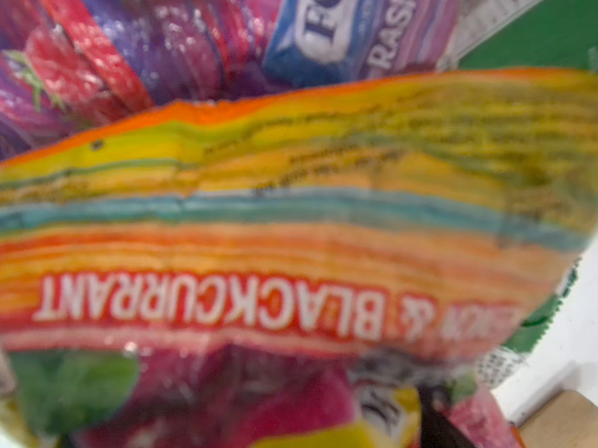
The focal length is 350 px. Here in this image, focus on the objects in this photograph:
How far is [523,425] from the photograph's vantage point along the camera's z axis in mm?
223

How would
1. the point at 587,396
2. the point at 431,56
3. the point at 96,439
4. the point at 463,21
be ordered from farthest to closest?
1. the point at 587,396
2. the point at 463,21
3. the point at 431,56
4. the point at 96,439

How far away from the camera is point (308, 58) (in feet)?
0.22

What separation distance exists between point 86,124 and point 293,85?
4.3 cm

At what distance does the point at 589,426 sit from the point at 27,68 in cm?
28.5

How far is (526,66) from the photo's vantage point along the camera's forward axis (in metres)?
0.10

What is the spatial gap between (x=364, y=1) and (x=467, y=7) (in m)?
0.04

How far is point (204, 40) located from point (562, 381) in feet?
0.89

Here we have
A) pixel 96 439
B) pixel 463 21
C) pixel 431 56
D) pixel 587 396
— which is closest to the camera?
pixel 96 439

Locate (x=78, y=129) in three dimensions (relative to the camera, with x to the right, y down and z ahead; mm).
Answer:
(-46, -18, 69)

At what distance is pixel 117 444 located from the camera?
1.93 inches

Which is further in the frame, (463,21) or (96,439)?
(463,21)

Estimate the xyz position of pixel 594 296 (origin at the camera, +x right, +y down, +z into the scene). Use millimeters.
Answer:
(164, 38, 214)

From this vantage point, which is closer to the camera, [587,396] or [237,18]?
[237,18]

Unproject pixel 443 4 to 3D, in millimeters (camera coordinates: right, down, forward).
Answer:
(27, -39, 71)

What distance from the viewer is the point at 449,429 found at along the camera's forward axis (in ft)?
0.28

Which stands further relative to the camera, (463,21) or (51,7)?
(463,21)

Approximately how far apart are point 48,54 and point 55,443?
0.06 meters

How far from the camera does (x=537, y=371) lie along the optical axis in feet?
0.71

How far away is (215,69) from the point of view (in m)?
0.07

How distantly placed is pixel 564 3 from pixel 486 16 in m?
0.02

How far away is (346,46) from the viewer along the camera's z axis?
0.07 meters

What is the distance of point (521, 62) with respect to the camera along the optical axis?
97mm
